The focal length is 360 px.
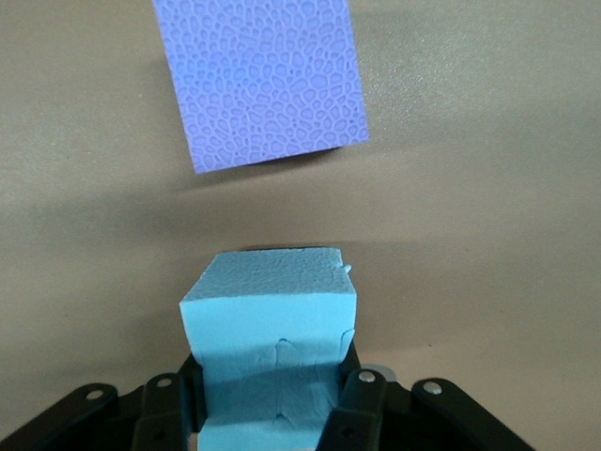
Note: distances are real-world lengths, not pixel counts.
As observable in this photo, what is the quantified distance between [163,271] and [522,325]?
195 mm

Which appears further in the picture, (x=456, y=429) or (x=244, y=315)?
(x=244, y=315)

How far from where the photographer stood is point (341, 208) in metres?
0.183

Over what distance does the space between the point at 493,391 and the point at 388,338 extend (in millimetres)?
70

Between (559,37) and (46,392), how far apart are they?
323 mm

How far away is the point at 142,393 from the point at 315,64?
0.121 metres

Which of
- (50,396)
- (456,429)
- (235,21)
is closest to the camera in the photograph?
(456,429)

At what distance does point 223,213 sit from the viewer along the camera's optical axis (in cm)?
18.3

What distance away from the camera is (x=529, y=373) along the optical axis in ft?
0.664

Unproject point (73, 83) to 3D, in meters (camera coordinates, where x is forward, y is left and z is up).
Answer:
(0.171, 0.109, 0.068)

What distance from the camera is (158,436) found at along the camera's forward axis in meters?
0.088

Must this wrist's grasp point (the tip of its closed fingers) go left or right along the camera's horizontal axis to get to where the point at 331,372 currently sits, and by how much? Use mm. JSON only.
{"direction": "right", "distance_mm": 21}

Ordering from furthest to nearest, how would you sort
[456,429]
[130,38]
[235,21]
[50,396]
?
1. [50,396]
2. [130,38]
3. [235,21]
4. [456,429]

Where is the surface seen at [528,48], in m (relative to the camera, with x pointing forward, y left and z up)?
(0.169, -0.106, 0.084)

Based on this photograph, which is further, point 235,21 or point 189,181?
point 189,181

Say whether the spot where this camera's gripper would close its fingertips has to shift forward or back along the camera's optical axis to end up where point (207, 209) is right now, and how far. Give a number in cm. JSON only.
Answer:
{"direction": "forward", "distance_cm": 1.9}

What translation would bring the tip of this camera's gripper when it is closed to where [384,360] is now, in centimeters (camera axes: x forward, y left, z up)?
(3.7, -5.6, -1.4)

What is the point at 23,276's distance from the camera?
0.190 metres

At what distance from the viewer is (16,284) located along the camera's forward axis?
0.627 ft

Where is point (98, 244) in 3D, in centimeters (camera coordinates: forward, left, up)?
(18.7, 10.6, -0.9)

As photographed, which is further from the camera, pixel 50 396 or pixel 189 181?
pixel 50 396

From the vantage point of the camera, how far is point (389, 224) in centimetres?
18.5

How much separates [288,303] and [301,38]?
0.280 feet

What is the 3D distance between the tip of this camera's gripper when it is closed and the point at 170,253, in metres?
0.078

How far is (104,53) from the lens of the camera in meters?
0.169

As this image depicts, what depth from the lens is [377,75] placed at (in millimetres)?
171

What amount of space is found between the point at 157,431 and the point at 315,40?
12.1 centimetres
